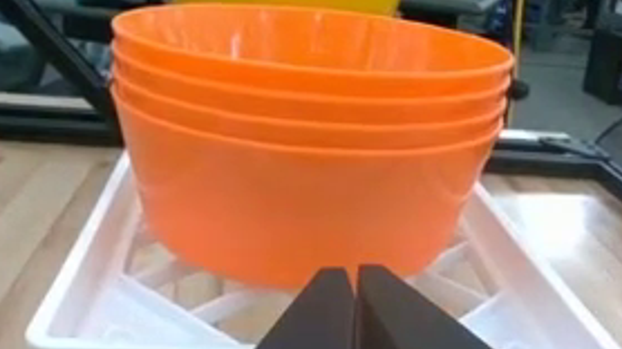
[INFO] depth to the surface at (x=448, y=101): 0.182 meters
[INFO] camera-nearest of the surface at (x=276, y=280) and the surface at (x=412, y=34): the surface at (x=276, y=280)
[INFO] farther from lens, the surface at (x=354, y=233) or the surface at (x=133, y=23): the surface at (x=133, y=23)
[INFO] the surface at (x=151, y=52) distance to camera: 0.180 meters
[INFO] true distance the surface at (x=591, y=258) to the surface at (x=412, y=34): 0.408 meters
